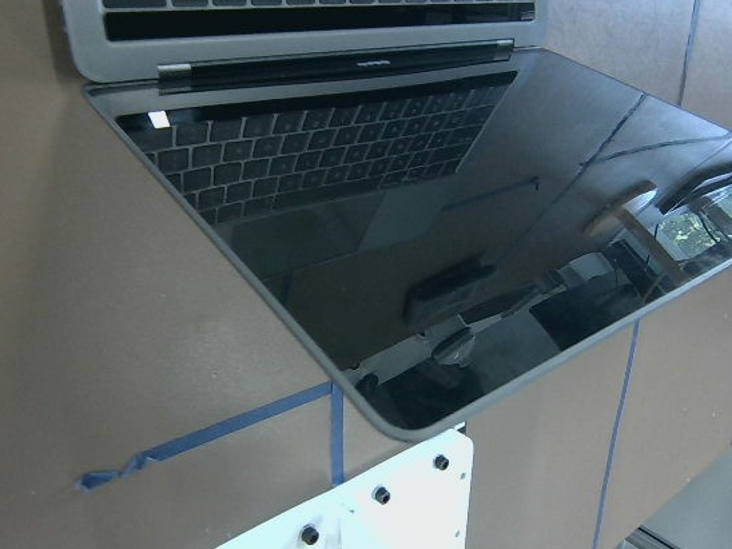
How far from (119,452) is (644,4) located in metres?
0.500

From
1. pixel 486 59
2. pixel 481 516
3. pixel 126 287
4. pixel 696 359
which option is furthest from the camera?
pixel 696 359

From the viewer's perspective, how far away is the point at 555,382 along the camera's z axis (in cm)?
58.2

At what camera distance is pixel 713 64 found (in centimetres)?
60.3

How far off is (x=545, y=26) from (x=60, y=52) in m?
0.305

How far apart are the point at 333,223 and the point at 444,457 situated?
0.324m

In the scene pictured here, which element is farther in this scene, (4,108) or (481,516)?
(481,516)

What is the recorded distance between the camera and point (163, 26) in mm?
263

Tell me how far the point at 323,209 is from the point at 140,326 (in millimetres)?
143

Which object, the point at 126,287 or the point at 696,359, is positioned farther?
the point at 696,359

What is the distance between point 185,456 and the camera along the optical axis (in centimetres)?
34.4

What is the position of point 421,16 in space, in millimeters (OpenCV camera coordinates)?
(31, -144, 347)

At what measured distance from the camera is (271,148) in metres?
0.242

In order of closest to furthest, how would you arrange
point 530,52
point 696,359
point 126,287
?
point 126,287 → point 530,52 → point 696,359

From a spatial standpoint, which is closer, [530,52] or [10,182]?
[10,182]

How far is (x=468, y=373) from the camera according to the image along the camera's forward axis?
15.8cm

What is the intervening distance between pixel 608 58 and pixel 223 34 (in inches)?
13.20

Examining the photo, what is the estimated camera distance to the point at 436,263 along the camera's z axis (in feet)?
0.644

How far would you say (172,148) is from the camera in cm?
22.9

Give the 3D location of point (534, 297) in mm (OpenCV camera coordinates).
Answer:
(52, 7, 190)

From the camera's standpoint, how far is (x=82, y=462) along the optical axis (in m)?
0.307

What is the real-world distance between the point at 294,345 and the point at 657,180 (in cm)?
21.4

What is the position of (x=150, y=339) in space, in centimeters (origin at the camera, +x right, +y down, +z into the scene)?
(-10.8, 3.3, 31.1)
